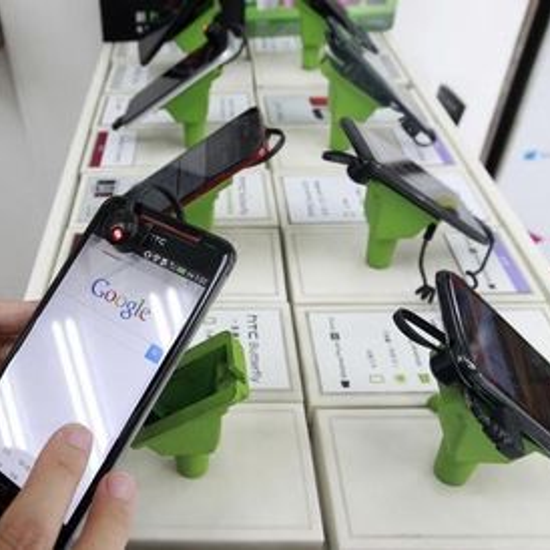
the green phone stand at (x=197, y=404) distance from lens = 32.8 cm
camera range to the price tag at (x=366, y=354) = 40.2 cm
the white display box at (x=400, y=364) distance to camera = 39.7 cm
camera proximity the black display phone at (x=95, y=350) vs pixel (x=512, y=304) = The black display phone at (x=95, y=350)
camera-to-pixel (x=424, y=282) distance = 44.2 cm
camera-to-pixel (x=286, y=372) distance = 39.4 cm
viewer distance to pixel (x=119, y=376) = 33.6 cm
